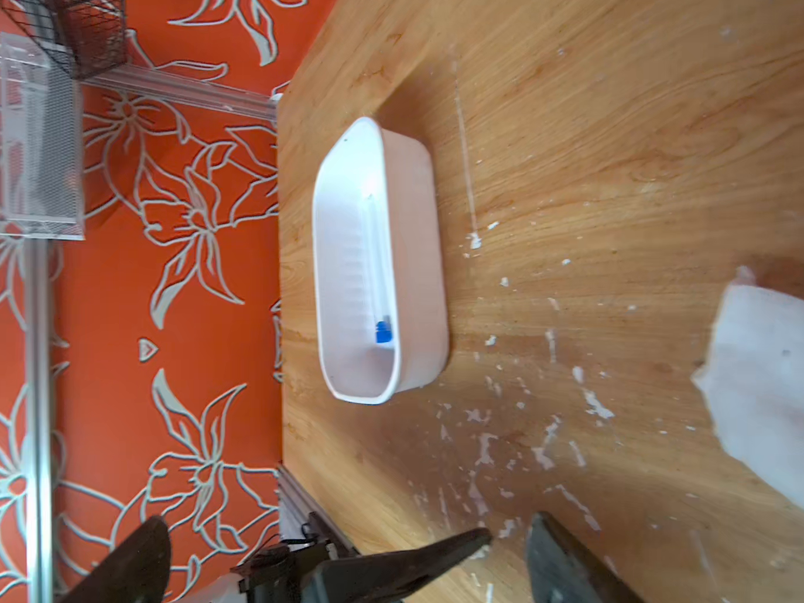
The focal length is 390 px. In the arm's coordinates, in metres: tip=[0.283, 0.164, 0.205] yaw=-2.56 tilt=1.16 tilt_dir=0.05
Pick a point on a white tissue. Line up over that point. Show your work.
White tissue: at (797, 376)
Spot straight below the gripper: (729, 435)
Error right in the picture ≈ 0.022 m
Error up in the picture ≈ 0.028 m
Picture right, in the arm's axes = (cos(yaw), sin(yaw)) = (cos(-2.56), sin(-2.56)) = (-0.836, -0.549)
Picture up, in the arm's axes = (-sin(yaw), cos(yaw)) = (0.549, -0.836)
Move = error right × picture right + error up × picture up = 0.022 × (-0.836, -0.549) + 0.028 × (0.549, -0.836) = (-0.003, -0.035) m
Target = tip + move = (0.283, 0.164) + (-0.003, -0.035) = (0.280, 0.129) m
Distance to move = √((-0.003)² + (-0.035)²) = 0.035 m
Lined up before the move (within 0.02 m)? 0.035 ≥ 0.02, so no
